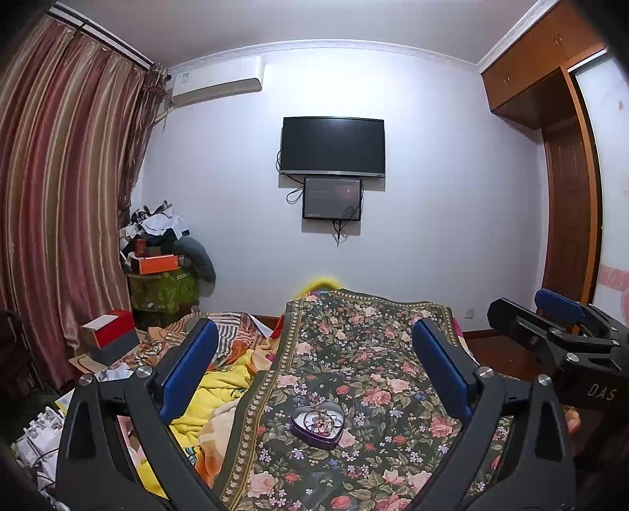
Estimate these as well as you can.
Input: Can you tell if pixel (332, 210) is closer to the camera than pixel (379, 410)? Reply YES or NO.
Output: NO
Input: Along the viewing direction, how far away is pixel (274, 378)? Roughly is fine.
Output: 0.5 m from the camera.
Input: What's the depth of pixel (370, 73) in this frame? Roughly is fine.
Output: Estimated at 1.5 m.
